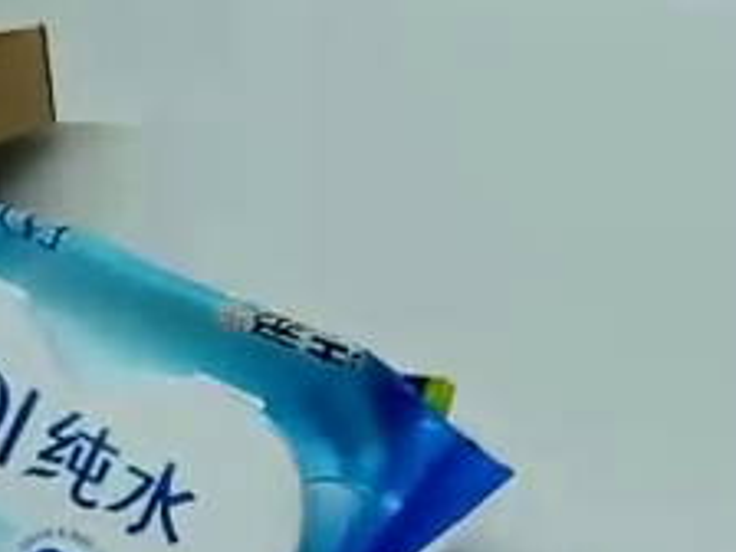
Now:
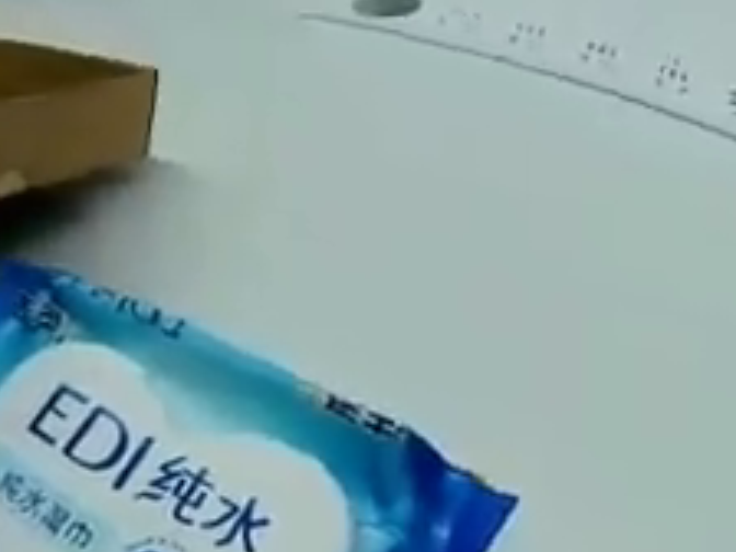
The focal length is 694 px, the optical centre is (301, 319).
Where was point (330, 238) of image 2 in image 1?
[252, 154]
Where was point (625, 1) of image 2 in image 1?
out of view
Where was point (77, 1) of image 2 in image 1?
out of view
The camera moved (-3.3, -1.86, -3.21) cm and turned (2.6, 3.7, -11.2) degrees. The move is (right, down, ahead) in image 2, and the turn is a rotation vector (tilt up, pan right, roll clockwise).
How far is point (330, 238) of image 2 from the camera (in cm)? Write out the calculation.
Same point in image 1: (252, 154)
Lens distortion: small
With the camera's turn undone = (252, 154) rotated by (-2.6, -3.7, 11.2) degrees = (238, 175)
Parallax in x = 238 - 330 = -92 px
Pixels from centre = 238 - 301 = -63 px
Depth = (focal length × move right - pixels from centre × move ahead) / parallax = (694 × (-3.3) - (-63) × (-3.21)) / (-92) = (-2290.2 - 202.23) / (-92) = -2492.43 / (-92) = 27.1 cm
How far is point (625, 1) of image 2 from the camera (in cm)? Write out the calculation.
Same point in image 1: out of view, so can't triangulate
Depth by eye ≈ 37.1 cm
